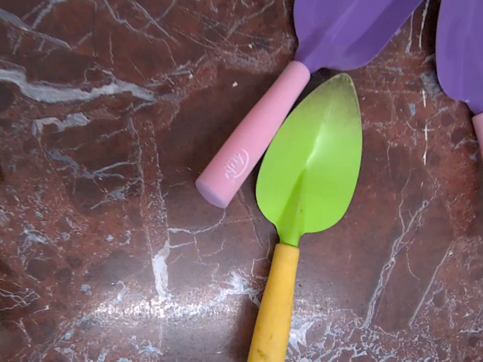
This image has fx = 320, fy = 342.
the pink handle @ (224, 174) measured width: 2 centimetres
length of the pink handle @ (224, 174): 10 centimetres
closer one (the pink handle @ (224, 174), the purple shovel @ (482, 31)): the pink handle
